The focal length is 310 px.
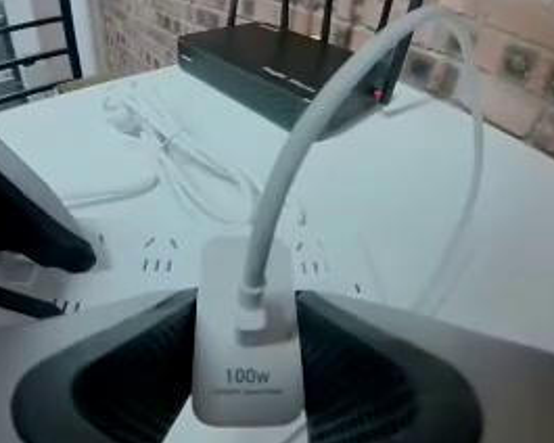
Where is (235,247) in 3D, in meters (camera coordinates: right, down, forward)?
(-0.015, 0.010, 0.115)

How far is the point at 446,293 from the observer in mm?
207

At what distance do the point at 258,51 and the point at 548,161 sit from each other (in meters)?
0.394

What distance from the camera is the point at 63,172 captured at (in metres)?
0.238

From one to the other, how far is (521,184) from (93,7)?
1805 millimetres

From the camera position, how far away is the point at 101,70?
4.434 ft

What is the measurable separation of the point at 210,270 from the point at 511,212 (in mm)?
285

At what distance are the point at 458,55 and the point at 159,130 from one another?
391 millimetres

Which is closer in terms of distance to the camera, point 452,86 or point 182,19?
point 452,86

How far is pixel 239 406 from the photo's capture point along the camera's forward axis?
0.104 m

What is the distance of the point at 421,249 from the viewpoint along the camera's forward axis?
0.231 metres

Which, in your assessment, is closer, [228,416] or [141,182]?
[228,416]

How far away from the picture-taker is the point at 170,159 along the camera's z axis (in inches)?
9.87

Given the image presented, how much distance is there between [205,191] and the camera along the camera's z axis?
0.801 ft

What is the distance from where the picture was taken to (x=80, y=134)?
27.0cm

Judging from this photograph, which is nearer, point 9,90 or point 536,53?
point 536,53

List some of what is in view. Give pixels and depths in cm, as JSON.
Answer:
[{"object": "white charger", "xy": [241, 368], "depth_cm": 10.5}]

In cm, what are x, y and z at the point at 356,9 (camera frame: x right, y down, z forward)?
(13.2, -32.6, 41.5)
